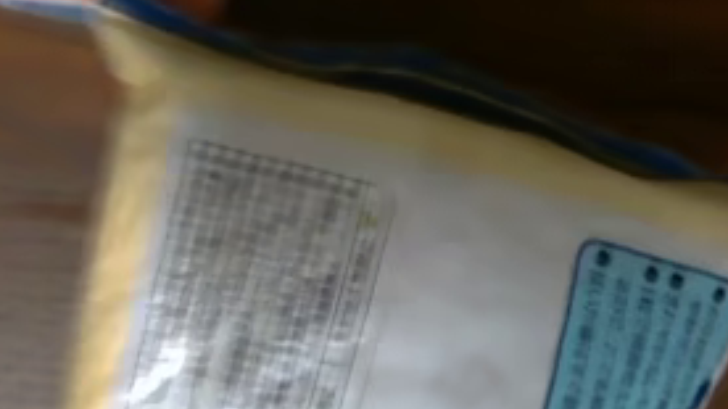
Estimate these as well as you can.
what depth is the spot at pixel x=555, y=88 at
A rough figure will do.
0.18 meters
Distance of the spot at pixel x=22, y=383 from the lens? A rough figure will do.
0.17 meters
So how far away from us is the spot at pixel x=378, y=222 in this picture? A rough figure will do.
0.14 meters
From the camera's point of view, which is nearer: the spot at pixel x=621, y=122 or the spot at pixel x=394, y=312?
the spot at pixel x=394, y=312
